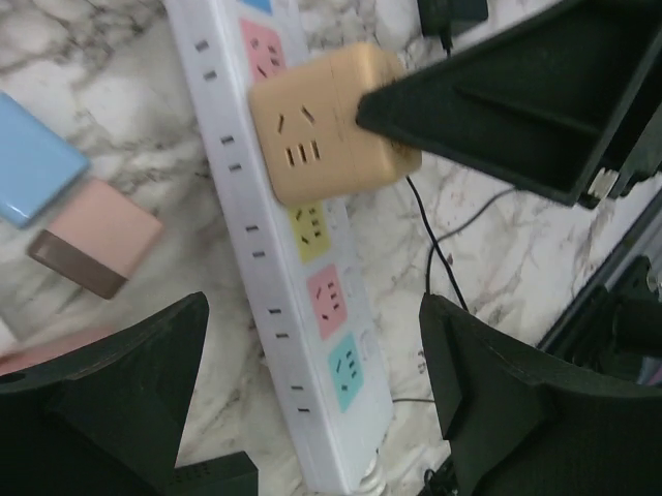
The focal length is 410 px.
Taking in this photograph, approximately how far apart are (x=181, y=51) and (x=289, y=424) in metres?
0.19

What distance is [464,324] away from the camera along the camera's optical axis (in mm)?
112

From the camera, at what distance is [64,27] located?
197 millimetres

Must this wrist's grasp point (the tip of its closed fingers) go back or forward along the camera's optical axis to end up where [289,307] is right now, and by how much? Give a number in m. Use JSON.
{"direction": "forward", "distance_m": 0.042}

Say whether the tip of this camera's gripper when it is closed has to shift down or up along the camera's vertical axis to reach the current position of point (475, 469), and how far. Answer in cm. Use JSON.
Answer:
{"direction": "down", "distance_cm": 3.5}

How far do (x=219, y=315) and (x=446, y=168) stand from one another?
0.21m

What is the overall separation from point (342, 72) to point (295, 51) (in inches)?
3.11

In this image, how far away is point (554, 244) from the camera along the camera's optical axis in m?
0.41

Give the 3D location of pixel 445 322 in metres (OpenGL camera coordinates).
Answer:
(0.034, -0.022, -0.126)

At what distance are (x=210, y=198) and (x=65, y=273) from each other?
84mm

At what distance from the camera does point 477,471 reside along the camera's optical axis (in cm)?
9.9

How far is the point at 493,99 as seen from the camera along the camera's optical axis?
13.8 cm

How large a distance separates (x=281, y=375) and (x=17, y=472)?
0.14 meters

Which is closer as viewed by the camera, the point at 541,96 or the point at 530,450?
the point at 530,450

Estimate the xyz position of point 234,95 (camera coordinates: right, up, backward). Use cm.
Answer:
(-4.4, 6.8, -17.6)

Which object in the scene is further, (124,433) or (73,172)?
(73,172)

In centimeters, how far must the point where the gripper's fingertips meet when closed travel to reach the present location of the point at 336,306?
7.1

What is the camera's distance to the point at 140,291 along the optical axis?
217 millimetres

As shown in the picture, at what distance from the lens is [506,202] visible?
14.62 inches

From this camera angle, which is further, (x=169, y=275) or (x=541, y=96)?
(x=169, y=275)

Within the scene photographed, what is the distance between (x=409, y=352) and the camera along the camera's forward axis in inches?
12.40

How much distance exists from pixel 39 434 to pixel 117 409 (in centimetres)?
2.3

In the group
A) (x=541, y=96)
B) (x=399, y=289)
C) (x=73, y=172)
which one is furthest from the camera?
(x=399, y=289)

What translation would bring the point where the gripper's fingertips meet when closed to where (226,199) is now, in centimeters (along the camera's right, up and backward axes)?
(-4.4, 4.3, -3.9)

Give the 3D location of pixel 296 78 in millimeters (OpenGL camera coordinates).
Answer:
(-15, 71, -163)

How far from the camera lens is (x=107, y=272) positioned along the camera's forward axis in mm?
186

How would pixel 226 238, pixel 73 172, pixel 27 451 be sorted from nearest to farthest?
pixel 27 451
pixel 73 172
pixel 226 238
